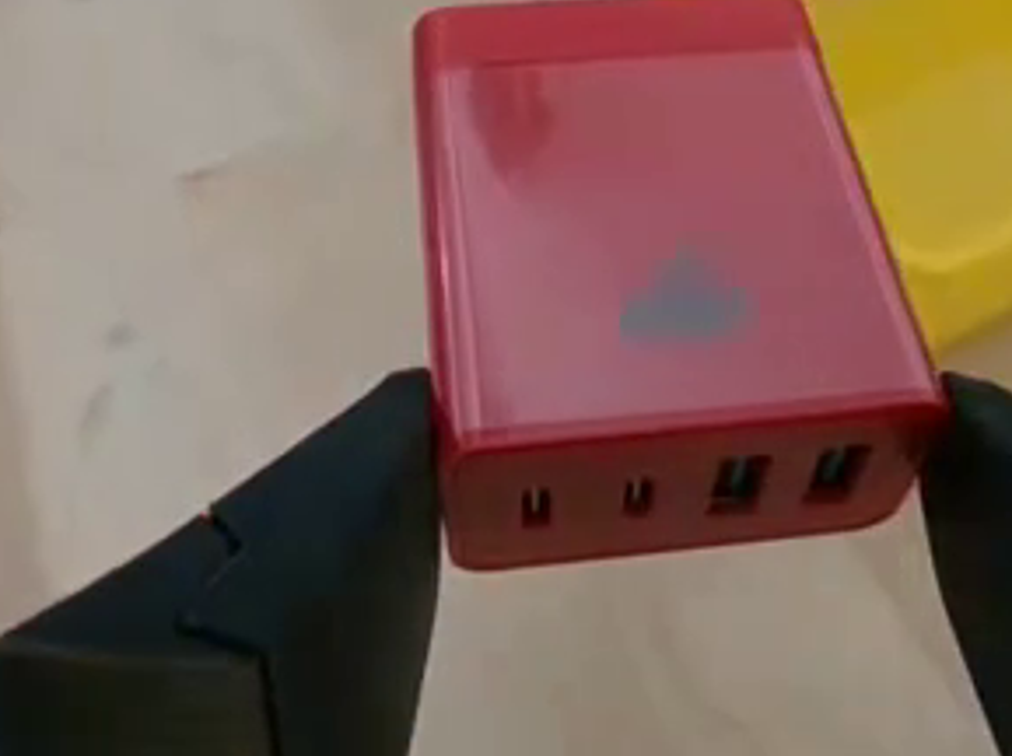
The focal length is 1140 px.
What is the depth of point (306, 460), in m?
0.083
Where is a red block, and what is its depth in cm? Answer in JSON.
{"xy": [684, 379], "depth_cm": 10.1}
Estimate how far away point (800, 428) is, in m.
0.100
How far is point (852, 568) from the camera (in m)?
0.213
